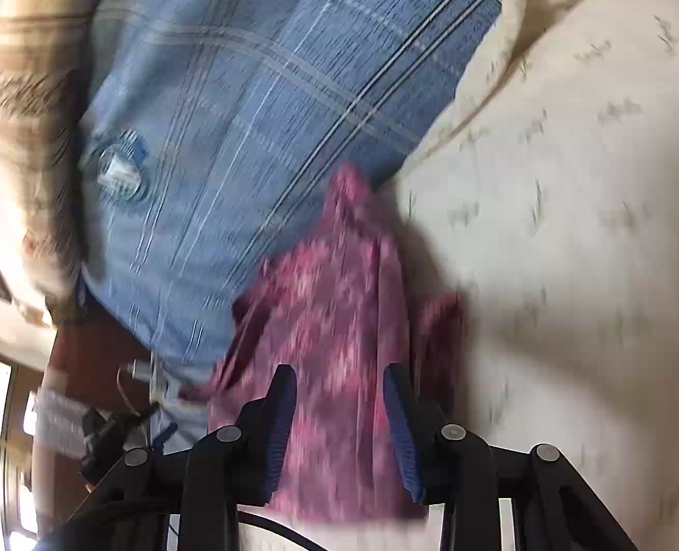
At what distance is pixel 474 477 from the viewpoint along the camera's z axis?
59mm

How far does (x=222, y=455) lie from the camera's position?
0.066 meters

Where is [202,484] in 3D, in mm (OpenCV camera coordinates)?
(-30, 46, 57)

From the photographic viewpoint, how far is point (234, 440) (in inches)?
2.89

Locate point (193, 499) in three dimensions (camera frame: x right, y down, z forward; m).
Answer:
(-0.031, 0.048, 0.052)

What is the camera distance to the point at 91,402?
0.663 meters

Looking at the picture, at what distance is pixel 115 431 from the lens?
1.247 feet

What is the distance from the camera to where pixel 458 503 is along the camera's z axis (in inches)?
2.08

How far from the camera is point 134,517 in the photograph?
4.7 cm

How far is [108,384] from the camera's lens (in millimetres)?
730

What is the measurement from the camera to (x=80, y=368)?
2.280ft
